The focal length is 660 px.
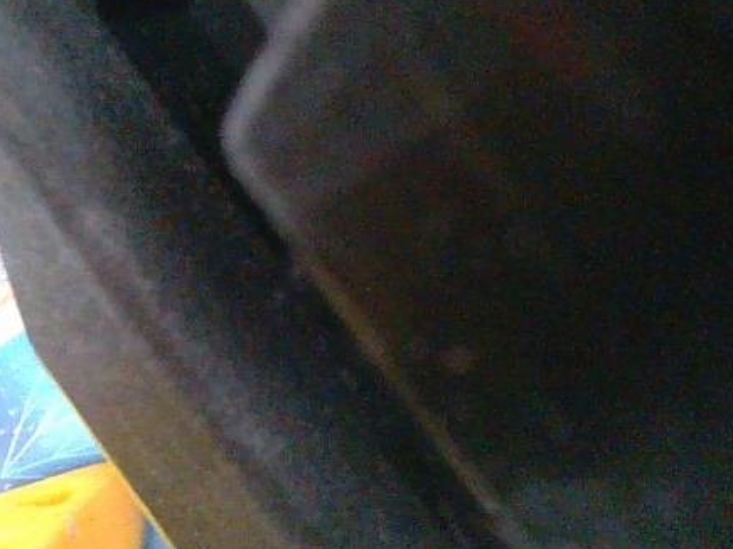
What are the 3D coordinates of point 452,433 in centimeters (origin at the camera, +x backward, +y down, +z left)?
(-3.4, 0.8, -0.4)

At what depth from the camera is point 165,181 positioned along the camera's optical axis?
36mm

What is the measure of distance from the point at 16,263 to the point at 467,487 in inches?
1.46

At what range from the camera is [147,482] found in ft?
0.188

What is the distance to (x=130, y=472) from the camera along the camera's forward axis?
61 mm

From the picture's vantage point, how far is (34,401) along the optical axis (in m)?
0.110

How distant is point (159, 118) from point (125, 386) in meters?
0.019

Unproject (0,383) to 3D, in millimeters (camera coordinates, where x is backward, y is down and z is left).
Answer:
(-111, 19, 63)

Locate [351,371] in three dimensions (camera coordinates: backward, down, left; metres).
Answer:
(-0.037, 0.005, 0.001)

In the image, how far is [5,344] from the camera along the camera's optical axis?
11.2 centimetres

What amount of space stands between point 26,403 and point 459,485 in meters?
0.098

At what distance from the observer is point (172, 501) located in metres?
0.054

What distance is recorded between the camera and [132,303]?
3.6cm

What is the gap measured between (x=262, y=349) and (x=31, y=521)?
0.178 ft

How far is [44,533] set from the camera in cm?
7.0

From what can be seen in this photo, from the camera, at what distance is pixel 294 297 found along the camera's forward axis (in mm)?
37
